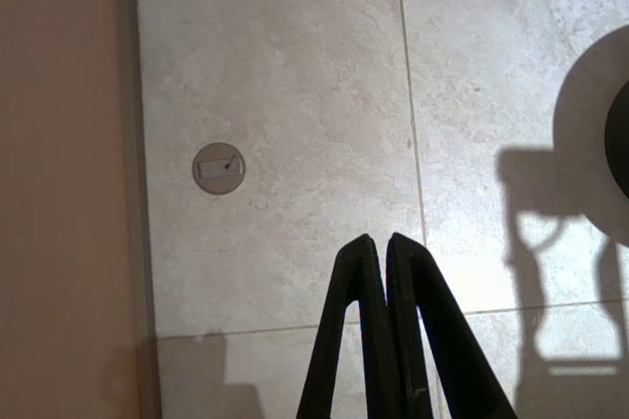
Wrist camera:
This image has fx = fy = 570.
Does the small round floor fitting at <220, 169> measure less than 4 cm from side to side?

nope

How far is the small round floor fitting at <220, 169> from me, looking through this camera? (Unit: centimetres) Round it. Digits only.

64

